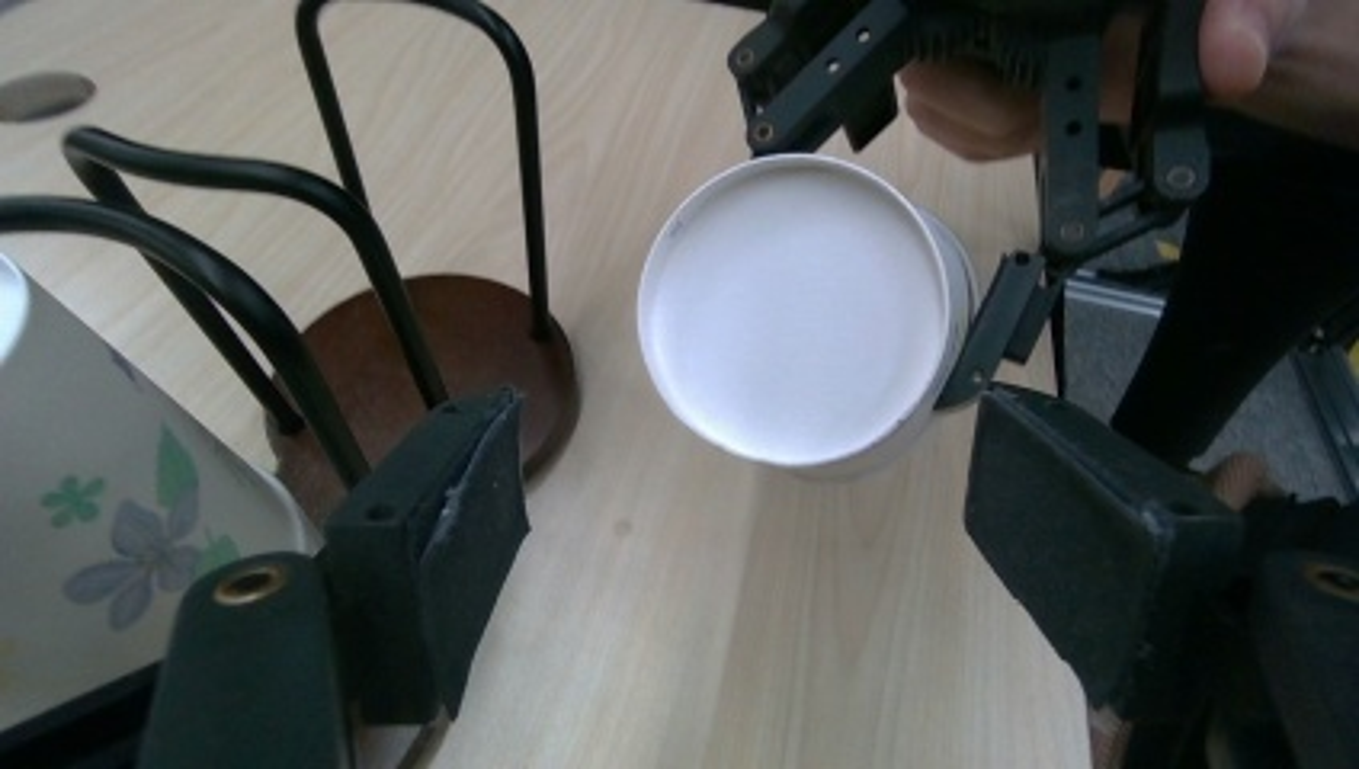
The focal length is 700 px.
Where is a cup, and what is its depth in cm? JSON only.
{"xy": [809, 289], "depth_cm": 11.8}
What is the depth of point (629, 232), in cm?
32.3
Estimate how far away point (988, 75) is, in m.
0.184
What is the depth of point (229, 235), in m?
0.303
